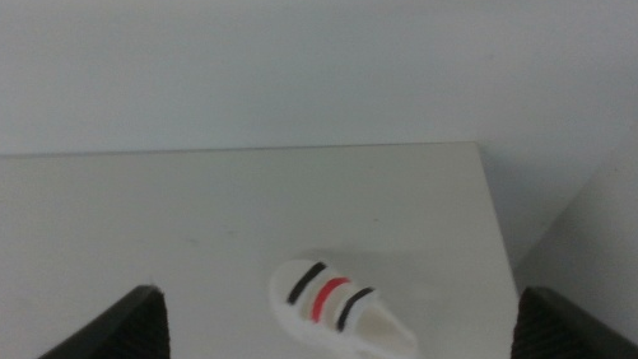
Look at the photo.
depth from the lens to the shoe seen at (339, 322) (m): 0.40
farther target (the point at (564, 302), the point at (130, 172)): point at (130, 172)
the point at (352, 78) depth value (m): 0.47
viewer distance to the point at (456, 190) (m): 0.53
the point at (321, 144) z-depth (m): 0.54
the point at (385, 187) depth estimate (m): 0.53
